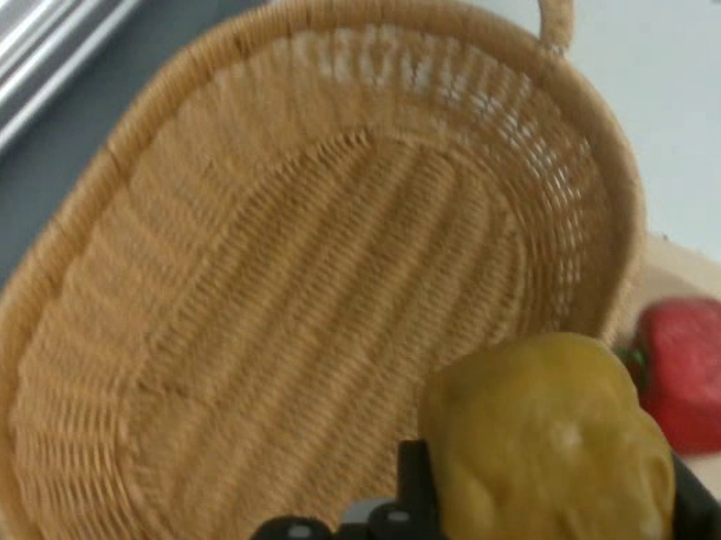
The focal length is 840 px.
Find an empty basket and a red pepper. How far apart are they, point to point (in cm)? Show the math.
Empty basket: pixel (160, 360), depth ≈ 45.1 cm
Red pepper: pixel (703, 371), depth ≈ 39.6 cm
Gap across the image ≈ 27.1 cm
Depth gap = 45.1 - 39.6 = 5.5 cm
Total distance = sqrt(gap across the image^2 + depth gap^2) = sqrt(27.1^2 + 5.5^2) = 27.7 cm
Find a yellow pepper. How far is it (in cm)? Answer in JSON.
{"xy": [551, 463], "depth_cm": 15.2}
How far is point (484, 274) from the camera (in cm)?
47.1
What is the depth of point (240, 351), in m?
0.454
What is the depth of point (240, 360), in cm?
45.2
